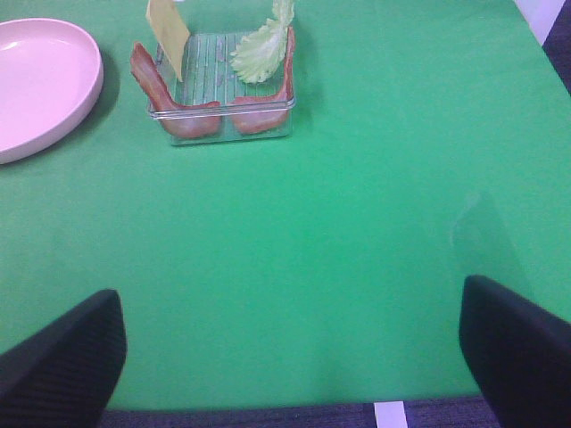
With the camera held level facing north, which way from centre lies the bacon at [187, 127], east or west? Answer: West.
Using top-left origin pixel coordinates, which of the cheese slice at [171, 31] or the bacon at [187, 127] has the maximum vertical coordinate? Answer: The bacon.
